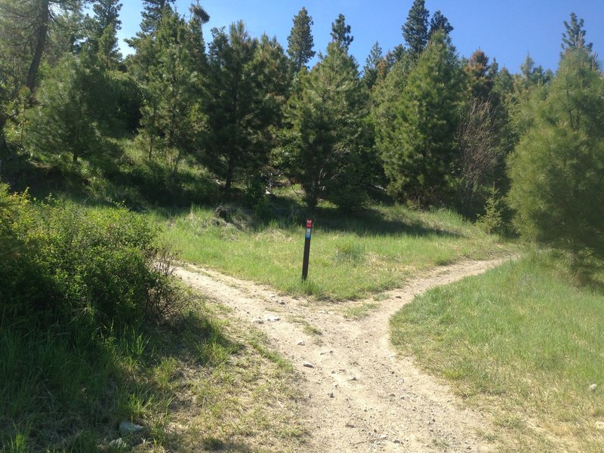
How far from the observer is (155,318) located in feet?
18.4

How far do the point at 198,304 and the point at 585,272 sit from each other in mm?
10742

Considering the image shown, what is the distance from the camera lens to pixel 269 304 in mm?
7820

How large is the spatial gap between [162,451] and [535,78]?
44380 millimetres

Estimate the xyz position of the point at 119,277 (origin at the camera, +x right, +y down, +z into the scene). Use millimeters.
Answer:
(-2046, 572, 5176)

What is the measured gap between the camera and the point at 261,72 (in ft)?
62.4

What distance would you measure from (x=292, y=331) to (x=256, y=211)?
10.8m

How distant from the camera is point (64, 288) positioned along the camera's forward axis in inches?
183

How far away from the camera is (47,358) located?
13.6 feet

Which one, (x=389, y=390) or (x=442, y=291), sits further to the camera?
(x=442, y=291)

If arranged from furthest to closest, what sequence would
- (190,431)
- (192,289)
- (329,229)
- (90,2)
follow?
1. (90,2)
2. (329,229)
3. (192,289)
4. (190,431)

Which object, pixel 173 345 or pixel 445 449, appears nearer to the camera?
pixel 445 449

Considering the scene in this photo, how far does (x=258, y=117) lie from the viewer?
19.2 m

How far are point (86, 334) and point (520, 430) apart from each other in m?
4.37

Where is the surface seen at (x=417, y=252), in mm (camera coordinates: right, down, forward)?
(3430, 776, 13742)

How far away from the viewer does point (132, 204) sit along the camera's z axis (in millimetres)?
16609

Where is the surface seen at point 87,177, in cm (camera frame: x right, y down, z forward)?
(-816, -186, 1758)

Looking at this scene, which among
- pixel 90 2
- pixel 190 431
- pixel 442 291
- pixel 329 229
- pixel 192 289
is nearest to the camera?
pixel 190 431

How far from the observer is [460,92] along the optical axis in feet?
83.7

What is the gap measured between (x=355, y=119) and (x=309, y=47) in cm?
3500

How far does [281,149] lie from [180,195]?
15.0 ft

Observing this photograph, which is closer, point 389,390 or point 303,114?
point 389,390

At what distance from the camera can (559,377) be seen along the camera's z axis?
18.1 ft
